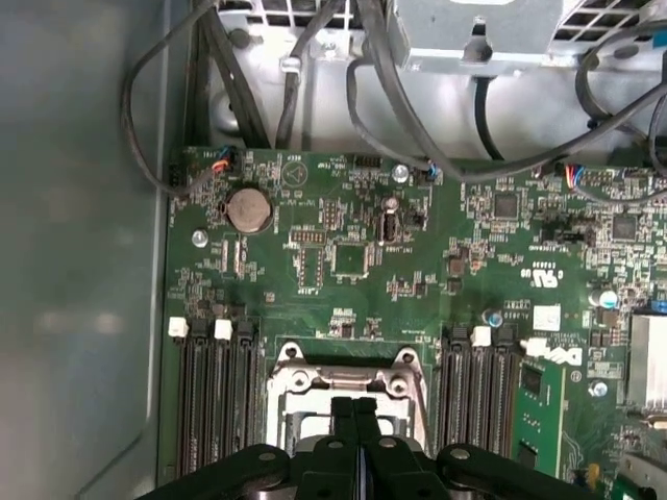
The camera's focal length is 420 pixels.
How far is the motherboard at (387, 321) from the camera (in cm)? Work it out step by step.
Real size ≈ 22.9 cm
Endpoints: (165, 314), (658, 330)
Apparent size = √((658 − 165)² + (330 − 314)²) = 493 px
Depth = focal length × real size / apparent size = 420 × 22.9 / 493 = 19.5 cm
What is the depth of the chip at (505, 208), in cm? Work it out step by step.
Real size ≈ 1.3 cm
Endpoints: (505, 193), (505, 219)
Apparent size = 219 − 193 = 26 px
Depth = focal length × real size / apparent size = 420 × 1.3 / 26 = 21.0 cm
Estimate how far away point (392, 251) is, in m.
0.198
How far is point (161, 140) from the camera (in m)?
0.191
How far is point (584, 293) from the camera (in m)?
0.198
